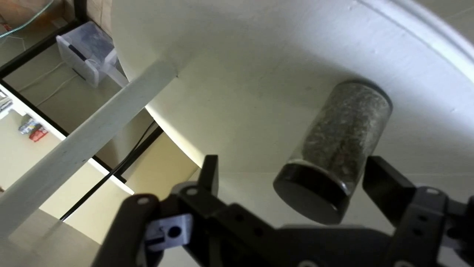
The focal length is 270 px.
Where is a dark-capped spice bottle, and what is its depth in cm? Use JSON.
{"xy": [341, 131], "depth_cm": 16.6}
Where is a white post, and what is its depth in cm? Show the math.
Location: (93, 119)
Edge pixels: (70, 135), (90, 157)
Apparent size = sqrt((90 - 70)^2 + (157 - 135)^2) = 30 px
Actual size: about 3.0 cm
Depth = focal length * actual size / apparent size = 270 * 3.0 / 30 = 27.0 cm
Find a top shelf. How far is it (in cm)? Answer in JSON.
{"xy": [237, 103], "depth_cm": 31.6}
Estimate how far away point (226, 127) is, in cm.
38.7
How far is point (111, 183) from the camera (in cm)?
220.7
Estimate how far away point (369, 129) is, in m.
0.169
